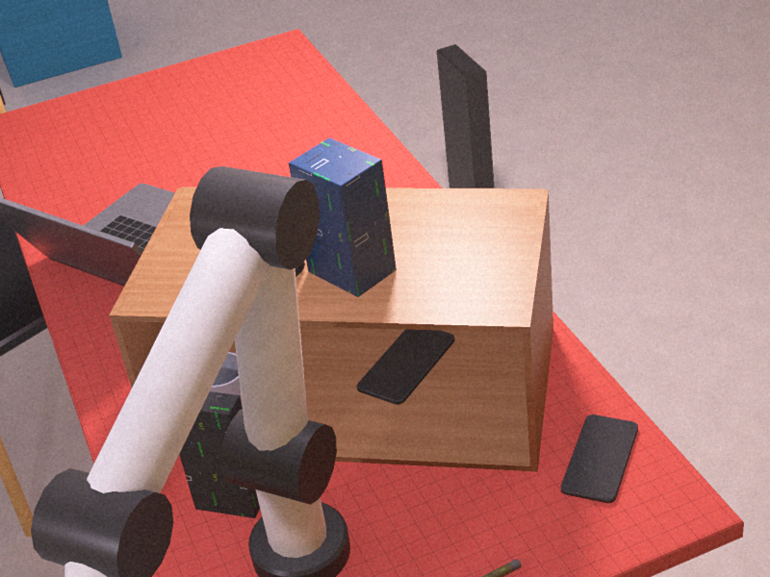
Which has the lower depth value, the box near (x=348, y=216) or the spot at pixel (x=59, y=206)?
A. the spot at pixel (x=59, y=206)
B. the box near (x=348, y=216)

B

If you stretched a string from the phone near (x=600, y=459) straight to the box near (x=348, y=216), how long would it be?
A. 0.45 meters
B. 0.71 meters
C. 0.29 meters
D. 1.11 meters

A

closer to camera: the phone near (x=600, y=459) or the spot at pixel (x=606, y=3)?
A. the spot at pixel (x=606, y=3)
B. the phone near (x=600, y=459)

B

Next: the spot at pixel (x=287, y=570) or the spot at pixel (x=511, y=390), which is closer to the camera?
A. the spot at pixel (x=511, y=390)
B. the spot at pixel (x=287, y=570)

B

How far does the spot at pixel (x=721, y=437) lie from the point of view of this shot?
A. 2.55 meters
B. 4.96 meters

A

